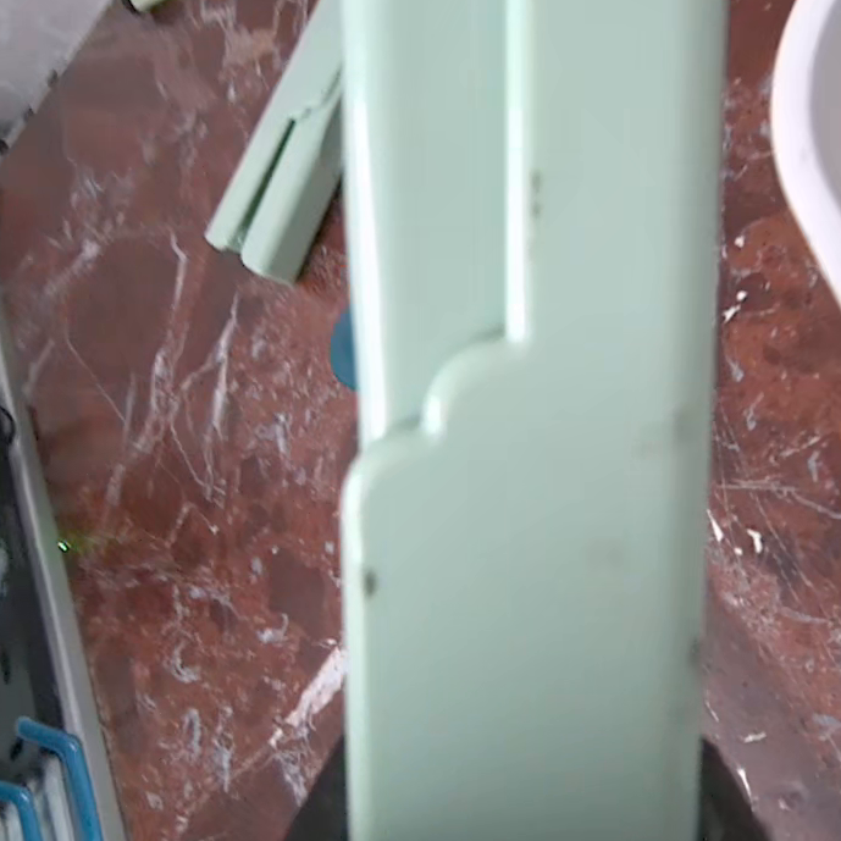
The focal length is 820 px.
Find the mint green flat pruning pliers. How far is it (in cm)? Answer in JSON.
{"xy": [514, 194], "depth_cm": 6.3}
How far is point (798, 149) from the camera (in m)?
0.165
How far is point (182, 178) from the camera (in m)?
0.404
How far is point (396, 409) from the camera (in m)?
0.066
